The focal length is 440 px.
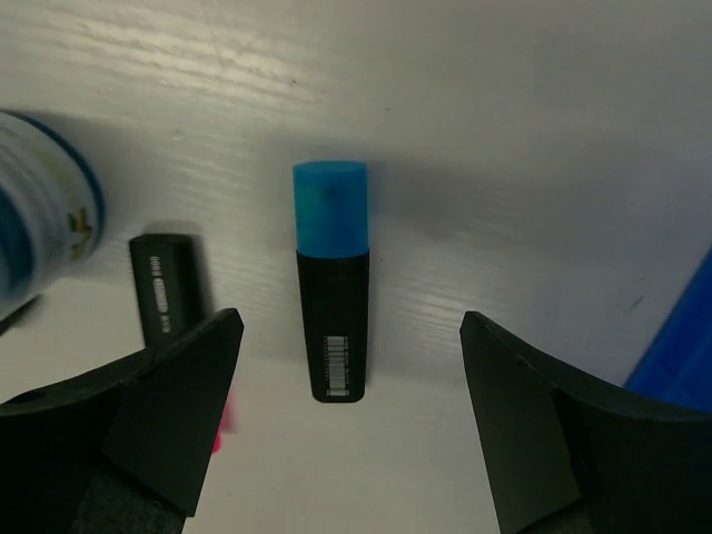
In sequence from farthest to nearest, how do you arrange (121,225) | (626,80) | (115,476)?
(121,225) → (626,80) → (115,476)

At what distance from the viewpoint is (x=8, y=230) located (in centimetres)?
12.2

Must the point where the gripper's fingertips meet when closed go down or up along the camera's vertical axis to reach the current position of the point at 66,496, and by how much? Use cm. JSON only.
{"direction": "down", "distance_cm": 1.7}

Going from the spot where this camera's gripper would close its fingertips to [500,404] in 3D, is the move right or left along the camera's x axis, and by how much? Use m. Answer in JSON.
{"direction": "right", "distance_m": 0.038}

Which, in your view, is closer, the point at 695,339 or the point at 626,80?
the point at 626,80

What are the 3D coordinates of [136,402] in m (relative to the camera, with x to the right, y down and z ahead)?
(-0.044, 0.027, 0.083)

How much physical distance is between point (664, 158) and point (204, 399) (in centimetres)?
17.6

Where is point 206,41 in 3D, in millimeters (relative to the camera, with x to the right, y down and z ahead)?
(-52, -73, 142)

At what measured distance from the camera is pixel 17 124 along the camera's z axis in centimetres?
14.2

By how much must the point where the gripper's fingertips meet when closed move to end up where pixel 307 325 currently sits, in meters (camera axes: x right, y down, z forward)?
(-0.017, 0.005, 0.025)

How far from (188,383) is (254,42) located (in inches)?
4.27

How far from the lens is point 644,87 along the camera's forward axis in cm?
14.9

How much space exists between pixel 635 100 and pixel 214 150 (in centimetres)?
15.0

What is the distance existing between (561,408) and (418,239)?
106 mm

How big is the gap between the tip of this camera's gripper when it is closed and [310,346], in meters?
0.04

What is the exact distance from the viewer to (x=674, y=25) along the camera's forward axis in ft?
0.46

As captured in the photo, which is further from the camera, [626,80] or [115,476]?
[626,80]

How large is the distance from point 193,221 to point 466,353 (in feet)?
0.37

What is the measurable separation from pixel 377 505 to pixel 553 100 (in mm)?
217

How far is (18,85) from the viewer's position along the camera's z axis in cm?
14.7

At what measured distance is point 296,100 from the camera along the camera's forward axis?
0.493 ft

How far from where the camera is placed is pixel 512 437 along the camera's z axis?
0.317ft

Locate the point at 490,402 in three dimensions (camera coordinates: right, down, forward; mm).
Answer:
(33, 36, 114)

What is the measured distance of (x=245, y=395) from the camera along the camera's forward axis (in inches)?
8.08

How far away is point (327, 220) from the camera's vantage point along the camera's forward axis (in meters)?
0.15

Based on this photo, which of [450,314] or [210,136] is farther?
[450,314]

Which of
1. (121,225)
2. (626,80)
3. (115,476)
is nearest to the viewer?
(115,476)
